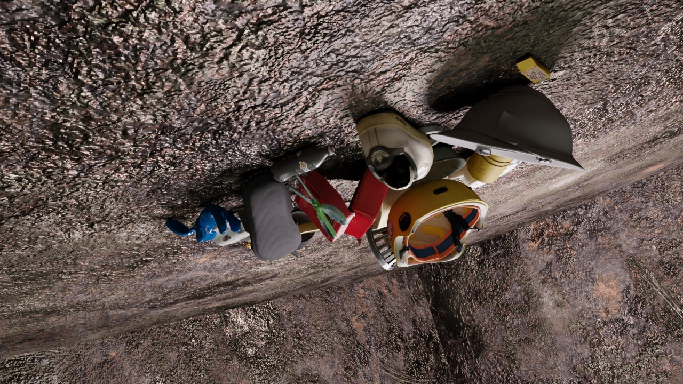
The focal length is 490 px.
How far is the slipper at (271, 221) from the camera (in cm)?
93.0
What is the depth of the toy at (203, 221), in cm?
92.9
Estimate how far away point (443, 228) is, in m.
1.001
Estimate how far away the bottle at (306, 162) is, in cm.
79.4
